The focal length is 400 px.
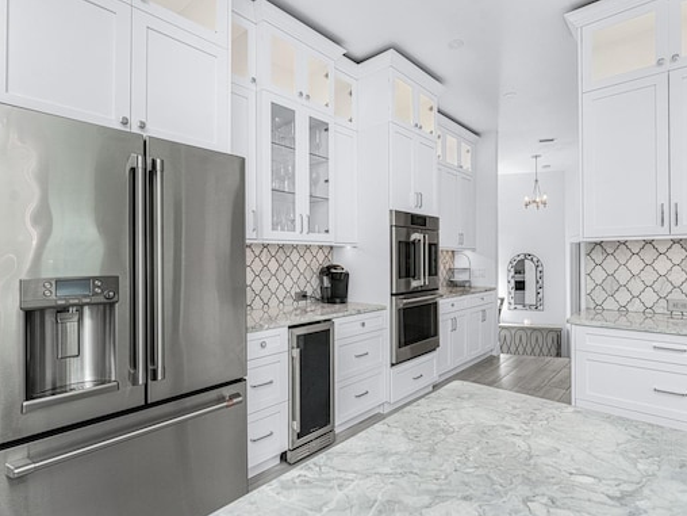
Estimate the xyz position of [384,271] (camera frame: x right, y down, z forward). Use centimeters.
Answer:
(36, 11, 339)

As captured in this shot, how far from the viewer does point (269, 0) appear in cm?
276

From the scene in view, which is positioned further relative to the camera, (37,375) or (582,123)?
(582,123)

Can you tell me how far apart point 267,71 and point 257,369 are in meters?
1.98

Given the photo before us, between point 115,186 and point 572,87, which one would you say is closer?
point 115,186

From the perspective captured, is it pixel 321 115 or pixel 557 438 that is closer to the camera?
pixel 557 438

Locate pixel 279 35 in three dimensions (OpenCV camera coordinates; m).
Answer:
(-0.45, -1.57, 2.85)

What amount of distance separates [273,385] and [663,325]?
233cm

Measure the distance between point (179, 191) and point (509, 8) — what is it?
2.54 meters

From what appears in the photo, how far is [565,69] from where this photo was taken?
11.8 feet

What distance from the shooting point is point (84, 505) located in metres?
1.52

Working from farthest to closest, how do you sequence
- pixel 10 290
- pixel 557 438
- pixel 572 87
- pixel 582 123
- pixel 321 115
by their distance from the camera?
pixel 572 87, pixel 321 115, pixel 582 123, pixel 10 290, pixel 557 438

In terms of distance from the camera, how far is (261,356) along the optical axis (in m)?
2.42

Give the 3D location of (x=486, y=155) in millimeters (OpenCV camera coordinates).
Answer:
(2047, -1469, 5593)

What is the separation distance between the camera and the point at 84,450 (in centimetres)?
151

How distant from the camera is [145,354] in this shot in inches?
65.6

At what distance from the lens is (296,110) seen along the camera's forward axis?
3026 millimetres

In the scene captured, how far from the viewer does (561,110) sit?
15.2 feet

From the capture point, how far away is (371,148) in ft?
11.6

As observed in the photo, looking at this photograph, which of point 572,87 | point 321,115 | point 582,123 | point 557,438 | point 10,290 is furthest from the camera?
point 572,87

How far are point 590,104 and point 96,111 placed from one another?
9.32 feet

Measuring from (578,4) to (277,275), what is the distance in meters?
2.90

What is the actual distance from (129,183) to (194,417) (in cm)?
105
